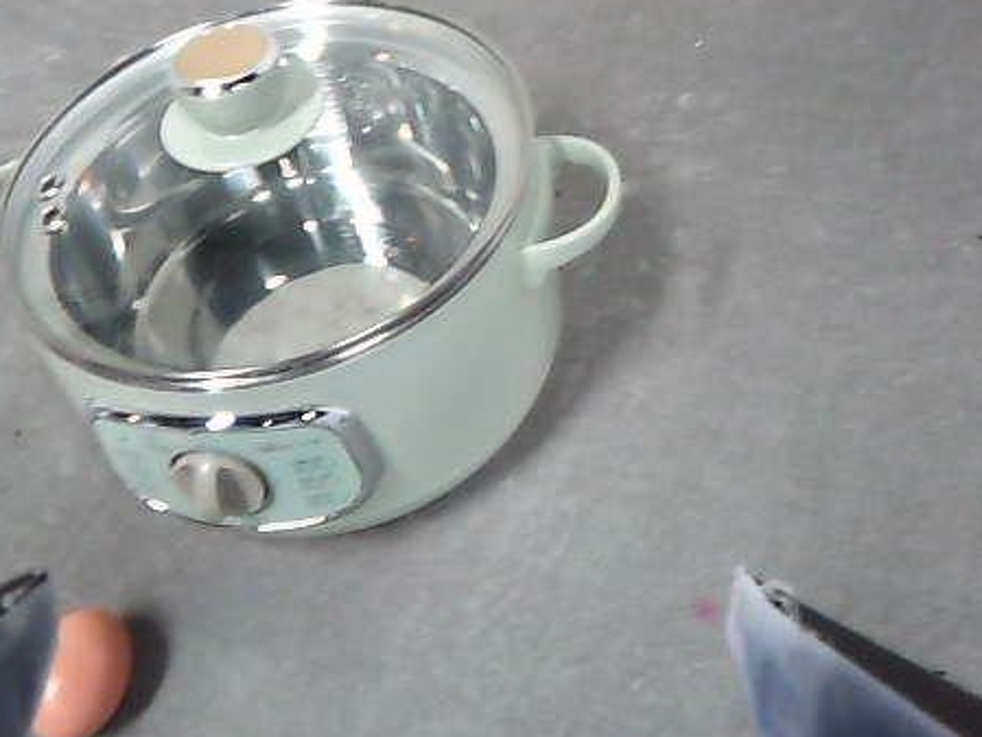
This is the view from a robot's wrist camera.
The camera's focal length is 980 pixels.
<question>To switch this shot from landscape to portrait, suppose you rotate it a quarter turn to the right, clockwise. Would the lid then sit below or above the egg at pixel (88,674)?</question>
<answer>Below</answer>
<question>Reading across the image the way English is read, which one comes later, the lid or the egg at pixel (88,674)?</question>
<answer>The lid</answer>
